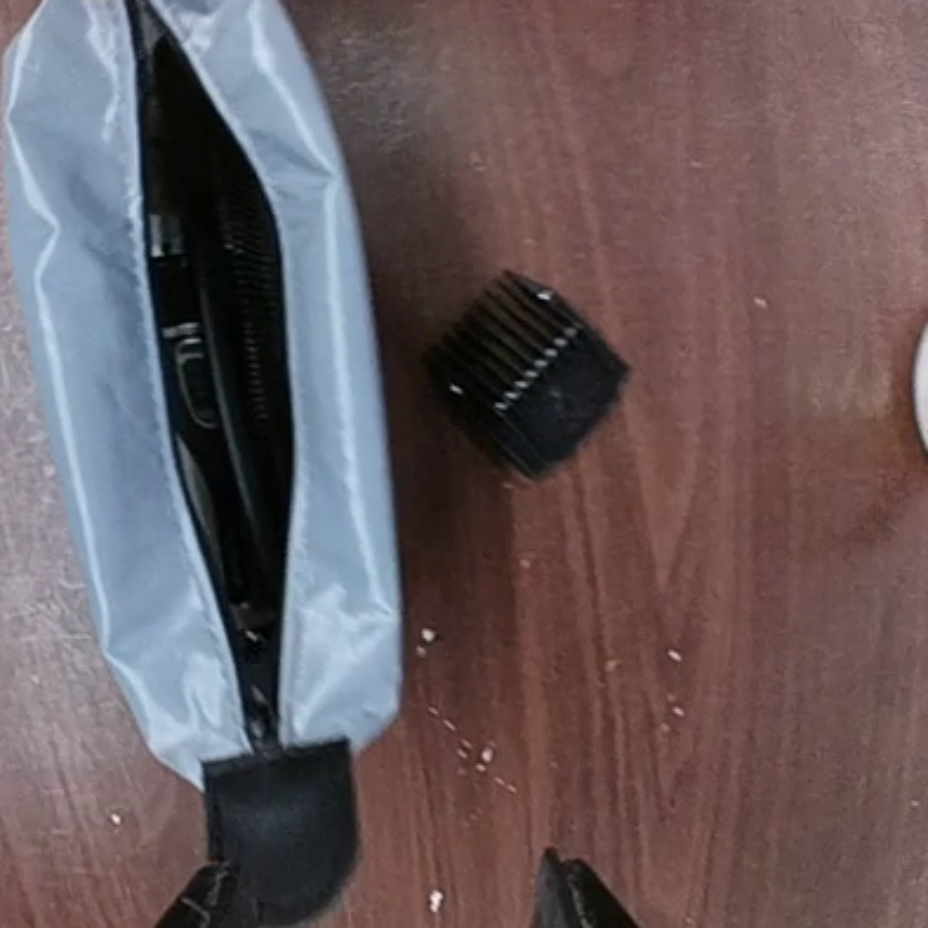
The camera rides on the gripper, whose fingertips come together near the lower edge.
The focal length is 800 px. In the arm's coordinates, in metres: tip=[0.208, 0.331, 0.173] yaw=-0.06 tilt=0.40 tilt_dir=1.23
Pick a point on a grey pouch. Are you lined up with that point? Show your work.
Grey pouch: at (189, 255)
Where the gripper would land: (356, 732)
Error right in the image ≈ -0.033 m
Error up in the image ≈ 0.100 m
Image right, in the arm's axes = (cos(yaw), sin(yaw)) = (cos(-0.06), sin(-0.06)) = (0.998, -0.060)
Image up, in the arm's axes = (-sin(yaw), cos(yaw)) = (0.060, 0.998)
Move = error right * image right + error up * image up = -0.033 * (0.998, -0.060) + 0.100 * (0.060, 0.998) = (-0.027, 0.102) m
New position = tip + move = (0.208, 0.331) + (-0.027, 0.102) = (0.181, 0.433) m
Distance to move = sqrt((-0.027)^2 + 0.102^2) = 0.106 m
Lined up (within 0.02 m)? 0.106 >= 0.02, so no
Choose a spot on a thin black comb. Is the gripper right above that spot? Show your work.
Thin black comb: at (528, 378)
Where the gripper would land: (356, 732)
Error right in the image ≈ 0.061 m
Error up in the image ≈ 0.078 m
Image right, in the arm's axes = (cos(yaw), sin(yaw)) = (cos(-0.06), sin(-0.06)) = (0.998, -0.060)
Image up, in the arm's axes = (-sin(yaw), cos(yaw)) = (0.060, 0.998)
Move = error right * image right + error up * image up = 0.061 * (0.998, -0.060) + 0.078 * (0.060, 0.998) = (0.066, 0.074) m
New position = tip + move = (0.208, 0.331) + (0.066, 0.074) = (0.274, 0.405) m
Distance to move = sqrt(0.066^2 + 0.074^2) = 0.099 m
Lined up (within 0.02 m)? 0.099 >= 0.02, so no
